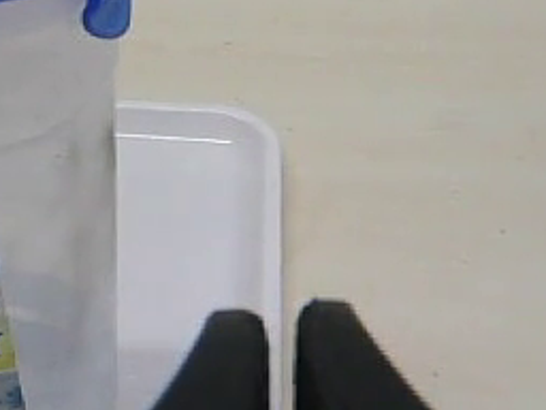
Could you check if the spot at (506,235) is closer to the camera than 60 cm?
Yep.
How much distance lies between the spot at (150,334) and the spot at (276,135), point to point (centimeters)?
Around 12.8 cm.
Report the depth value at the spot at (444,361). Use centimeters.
Around 38.6 cm.
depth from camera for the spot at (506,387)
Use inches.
Around 14.9 in.
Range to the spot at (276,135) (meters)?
Around 0.474 m.
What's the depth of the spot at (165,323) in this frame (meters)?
Around 0.389 m.
